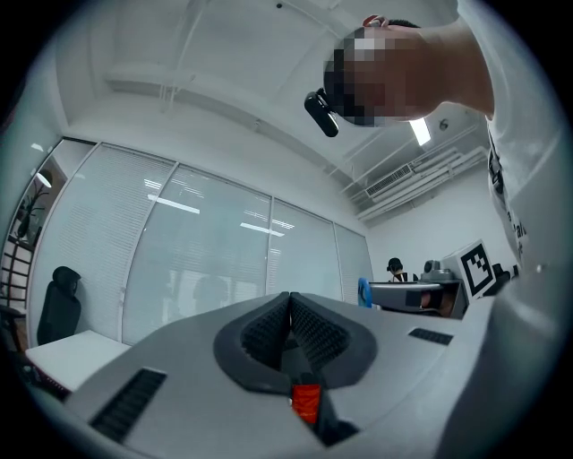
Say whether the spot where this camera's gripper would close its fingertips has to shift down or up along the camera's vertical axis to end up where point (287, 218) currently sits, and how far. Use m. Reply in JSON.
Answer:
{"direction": "up", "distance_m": 0.155}

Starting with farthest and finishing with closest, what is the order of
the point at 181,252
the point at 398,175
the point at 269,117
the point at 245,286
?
the point at 398,175, the point at 269,117, the point at 245,286, the point at 181,252

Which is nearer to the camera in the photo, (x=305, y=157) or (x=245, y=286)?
(x=245, y=286)

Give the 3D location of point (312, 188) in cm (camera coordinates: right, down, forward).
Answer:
(36.7, -58.5, 198.1)

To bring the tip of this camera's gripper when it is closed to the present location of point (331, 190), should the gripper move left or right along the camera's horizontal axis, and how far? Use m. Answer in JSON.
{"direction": "right", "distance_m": 0.760}

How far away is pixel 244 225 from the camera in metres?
1.174

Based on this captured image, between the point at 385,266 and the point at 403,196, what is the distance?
124.0 centimetres

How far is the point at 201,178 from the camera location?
3.571 feet

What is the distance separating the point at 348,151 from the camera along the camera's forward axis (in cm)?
194.3

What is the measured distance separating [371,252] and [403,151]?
1.891m

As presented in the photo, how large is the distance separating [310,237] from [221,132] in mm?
1725

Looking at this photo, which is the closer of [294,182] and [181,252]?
[181,252]

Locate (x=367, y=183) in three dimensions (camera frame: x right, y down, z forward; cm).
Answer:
(155.7, -87.1, 238.5)

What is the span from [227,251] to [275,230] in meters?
0.499

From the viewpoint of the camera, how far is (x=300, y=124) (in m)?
1.604

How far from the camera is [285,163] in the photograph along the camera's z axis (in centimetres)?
184.3

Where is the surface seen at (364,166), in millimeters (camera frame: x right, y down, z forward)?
(1384, -1112, 2150)

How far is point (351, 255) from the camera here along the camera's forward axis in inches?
75.32

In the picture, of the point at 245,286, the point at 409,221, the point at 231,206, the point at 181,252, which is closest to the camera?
the point at 181,252

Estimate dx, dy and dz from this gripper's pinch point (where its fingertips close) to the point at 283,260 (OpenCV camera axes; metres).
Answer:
(-0.057, 0.257, 1.141)

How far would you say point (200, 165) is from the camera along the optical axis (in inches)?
43.73

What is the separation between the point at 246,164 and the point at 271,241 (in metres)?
0.935

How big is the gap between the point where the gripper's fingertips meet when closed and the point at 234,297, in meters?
1.010

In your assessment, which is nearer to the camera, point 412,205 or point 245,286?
point 245,286

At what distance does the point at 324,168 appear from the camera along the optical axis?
93.30 inches

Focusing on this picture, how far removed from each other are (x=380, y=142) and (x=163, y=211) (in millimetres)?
2865

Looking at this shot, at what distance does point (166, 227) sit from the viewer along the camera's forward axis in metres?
0.794
